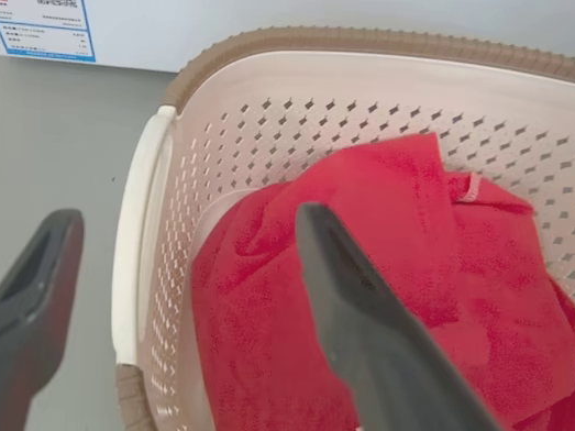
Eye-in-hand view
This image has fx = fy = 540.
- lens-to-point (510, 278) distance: 14 inches
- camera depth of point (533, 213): 14 inches
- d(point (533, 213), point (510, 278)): 2 inches
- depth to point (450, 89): 11 inches
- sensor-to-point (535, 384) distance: 13 inches
